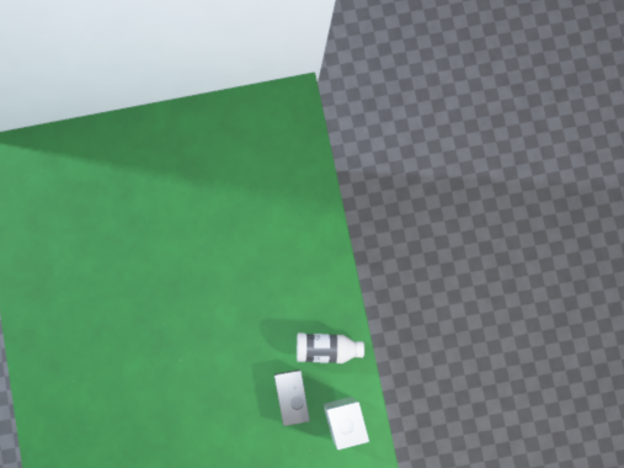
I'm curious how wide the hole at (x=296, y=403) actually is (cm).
2.6
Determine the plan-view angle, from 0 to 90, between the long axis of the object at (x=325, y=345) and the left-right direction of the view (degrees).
1
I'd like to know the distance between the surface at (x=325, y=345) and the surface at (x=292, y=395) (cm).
11.7
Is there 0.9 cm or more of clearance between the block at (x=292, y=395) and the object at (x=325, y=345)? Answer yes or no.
Yes
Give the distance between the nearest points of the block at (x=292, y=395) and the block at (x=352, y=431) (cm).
3.4
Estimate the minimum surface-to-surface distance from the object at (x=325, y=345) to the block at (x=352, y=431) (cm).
7.0
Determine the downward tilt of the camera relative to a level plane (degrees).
80
